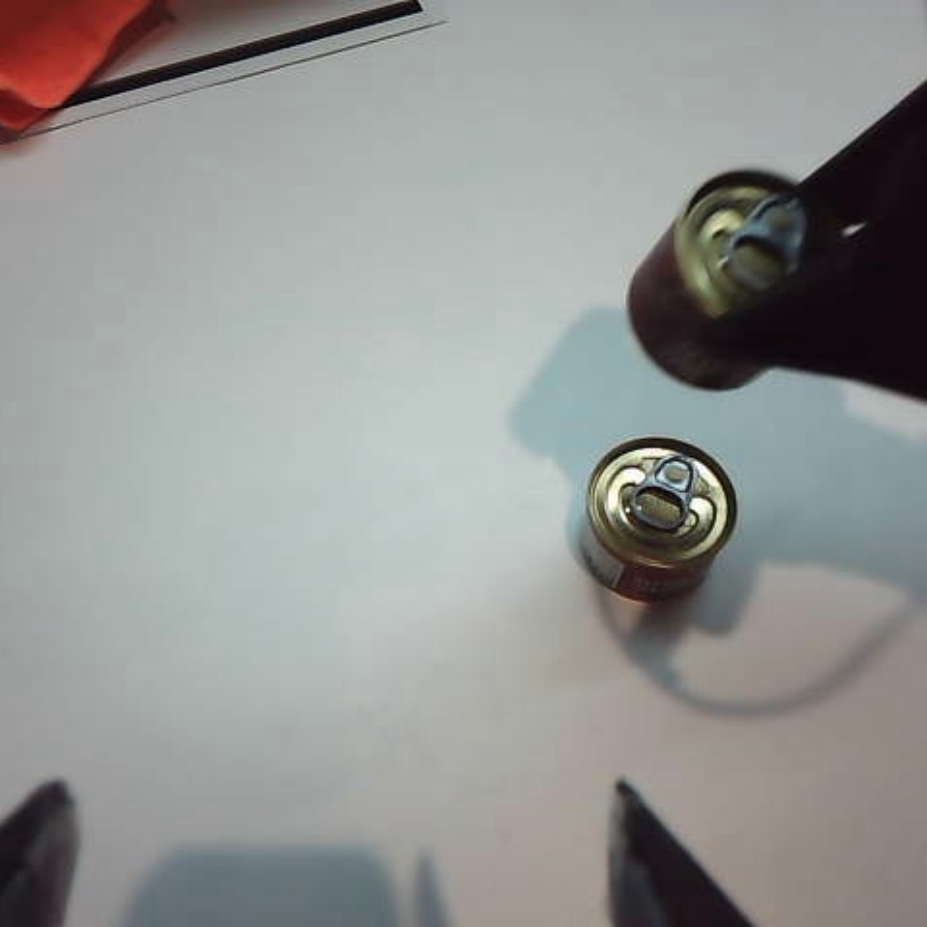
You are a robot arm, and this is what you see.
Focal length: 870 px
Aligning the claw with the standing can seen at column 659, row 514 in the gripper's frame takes 3.5 inches to the right and 3.1 inches down.
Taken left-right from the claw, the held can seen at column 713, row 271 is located 3.5 inches to the right.
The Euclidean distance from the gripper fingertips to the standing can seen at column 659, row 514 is 8.7 inches.
